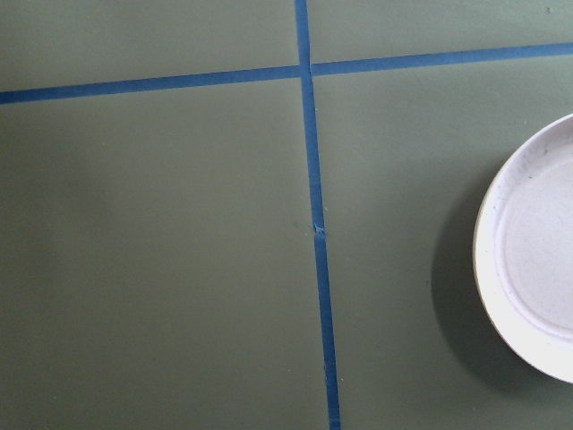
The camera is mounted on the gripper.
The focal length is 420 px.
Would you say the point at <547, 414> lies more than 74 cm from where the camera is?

No

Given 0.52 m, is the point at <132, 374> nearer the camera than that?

Yes

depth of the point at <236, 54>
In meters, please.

0.34 m

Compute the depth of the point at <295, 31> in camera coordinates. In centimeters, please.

34 cm

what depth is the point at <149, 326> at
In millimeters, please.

356 mm

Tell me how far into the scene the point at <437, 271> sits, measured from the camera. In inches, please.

14 in

